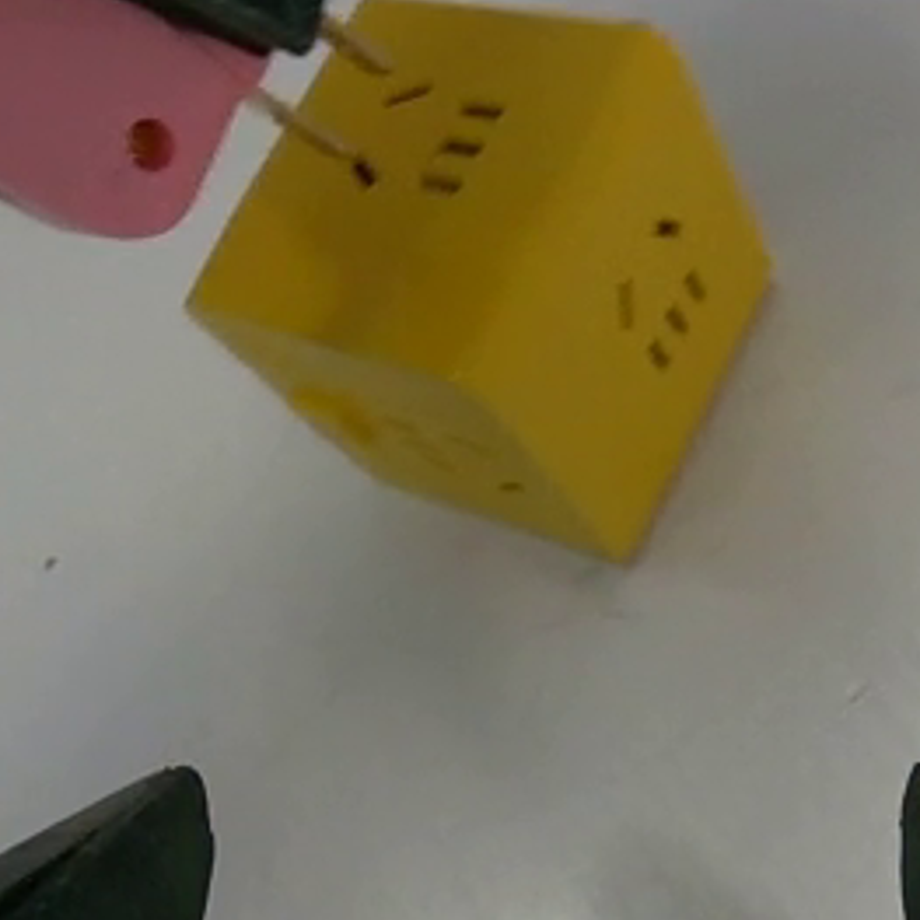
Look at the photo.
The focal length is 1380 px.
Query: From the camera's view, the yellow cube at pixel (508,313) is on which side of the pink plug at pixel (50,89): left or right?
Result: Right
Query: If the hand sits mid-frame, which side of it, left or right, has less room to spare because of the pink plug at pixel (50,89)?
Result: Left
